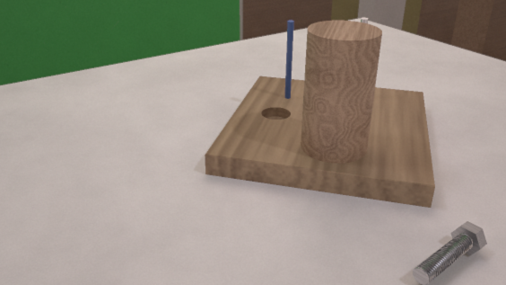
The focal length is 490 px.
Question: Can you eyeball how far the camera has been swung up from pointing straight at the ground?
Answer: 61°.

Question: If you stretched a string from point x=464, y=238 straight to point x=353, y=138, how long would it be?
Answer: 0.07 metres.

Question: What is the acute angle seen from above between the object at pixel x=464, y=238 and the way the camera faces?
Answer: 50°.

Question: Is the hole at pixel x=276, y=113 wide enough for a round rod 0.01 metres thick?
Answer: Yes.

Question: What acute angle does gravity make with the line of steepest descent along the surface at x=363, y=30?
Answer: 90°.

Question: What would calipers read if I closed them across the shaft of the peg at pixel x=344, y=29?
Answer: 0.04 metres.

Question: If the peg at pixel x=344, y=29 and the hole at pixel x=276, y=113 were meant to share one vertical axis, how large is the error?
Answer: 0.05 metres.

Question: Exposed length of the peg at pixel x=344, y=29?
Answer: 0.07 metres.

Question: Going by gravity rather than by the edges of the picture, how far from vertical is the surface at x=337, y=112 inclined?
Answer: 0°.

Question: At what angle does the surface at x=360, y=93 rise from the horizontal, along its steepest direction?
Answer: 90°.

